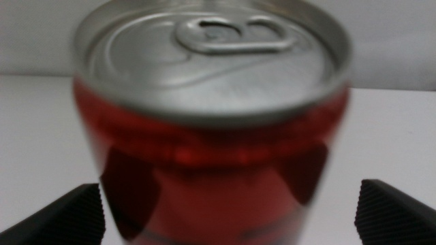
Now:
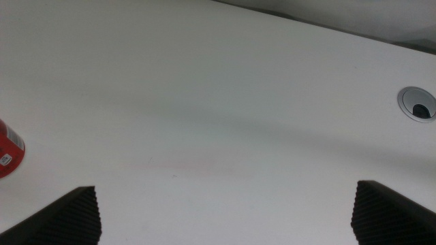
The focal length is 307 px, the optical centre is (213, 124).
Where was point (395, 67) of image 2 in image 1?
out of view
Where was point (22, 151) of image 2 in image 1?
out of view
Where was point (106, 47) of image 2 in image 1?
out of view
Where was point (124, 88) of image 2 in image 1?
out of view
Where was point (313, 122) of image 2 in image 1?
out of view
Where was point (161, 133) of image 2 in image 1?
out of view
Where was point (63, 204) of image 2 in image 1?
on the gripper
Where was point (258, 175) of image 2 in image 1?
out of view
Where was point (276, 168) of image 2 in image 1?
out of view
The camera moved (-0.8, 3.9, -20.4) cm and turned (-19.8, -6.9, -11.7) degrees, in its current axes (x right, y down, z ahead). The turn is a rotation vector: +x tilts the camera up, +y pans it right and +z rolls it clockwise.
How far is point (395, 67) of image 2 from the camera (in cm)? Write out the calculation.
Match in image 1: out of view, so can't triangulate
Depth ≈ 43.7 cm
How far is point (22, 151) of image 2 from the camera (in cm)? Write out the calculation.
Match in image 1: out of view, so can't triangulate
Depth ≈ 33.3 cm
